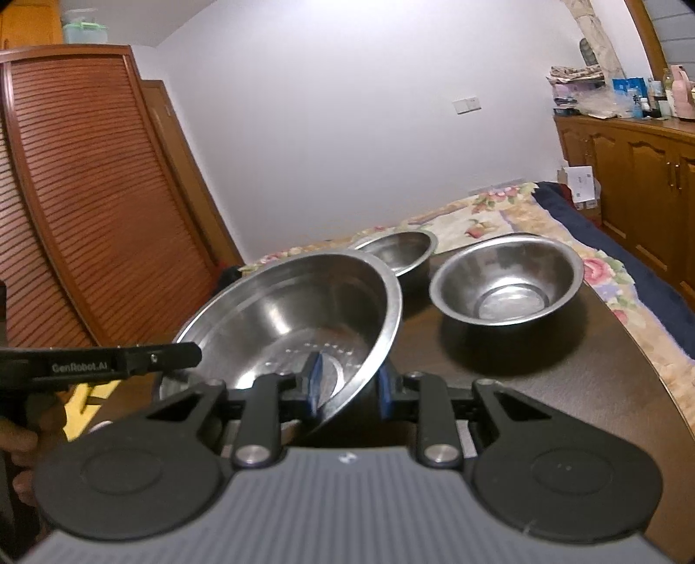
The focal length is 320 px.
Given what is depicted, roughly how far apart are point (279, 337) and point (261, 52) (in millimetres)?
2264

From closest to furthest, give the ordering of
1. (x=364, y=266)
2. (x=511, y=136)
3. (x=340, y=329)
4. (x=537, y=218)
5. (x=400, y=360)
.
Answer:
(x=364, y=266) → (x=340, y=329) → (x=400, y=360) → (x=537, y=218) → (x=511, y=136)

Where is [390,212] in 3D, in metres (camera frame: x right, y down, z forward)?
(0.273, -0.488, 2.123)

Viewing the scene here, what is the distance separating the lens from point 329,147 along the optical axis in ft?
6.50

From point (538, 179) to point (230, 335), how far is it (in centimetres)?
222.1

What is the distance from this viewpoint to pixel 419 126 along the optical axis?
182.7 centimetres

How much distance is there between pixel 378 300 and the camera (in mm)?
173

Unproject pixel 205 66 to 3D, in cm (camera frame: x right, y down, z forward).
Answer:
(-106.0, -160.6, 178.6)

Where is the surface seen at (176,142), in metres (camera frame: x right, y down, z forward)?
(-1.275, -1.051, 1.959)

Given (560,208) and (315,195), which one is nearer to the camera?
(560,208)

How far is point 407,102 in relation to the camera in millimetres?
1764

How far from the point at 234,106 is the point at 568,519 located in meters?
2.45

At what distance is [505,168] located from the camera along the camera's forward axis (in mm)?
1840

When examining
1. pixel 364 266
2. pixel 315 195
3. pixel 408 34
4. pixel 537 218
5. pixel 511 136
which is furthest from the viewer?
pixel 315 195

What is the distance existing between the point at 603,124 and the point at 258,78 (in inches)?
82.84

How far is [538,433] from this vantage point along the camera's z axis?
58 millimetres

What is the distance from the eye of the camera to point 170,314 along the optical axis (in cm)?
111.5

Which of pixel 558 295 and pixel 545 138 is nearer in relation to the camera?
pixel 558 295

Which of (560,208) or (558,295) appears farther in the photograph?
(560,208)

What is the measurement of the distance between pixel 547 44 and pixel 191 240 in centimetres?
242.7

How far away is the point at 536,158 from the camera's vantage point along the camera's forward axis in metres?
1.75

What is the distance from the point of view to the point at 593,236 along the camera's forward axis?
74.9 centimetres

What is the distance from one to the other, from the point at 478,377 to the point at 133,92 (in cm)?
165.5
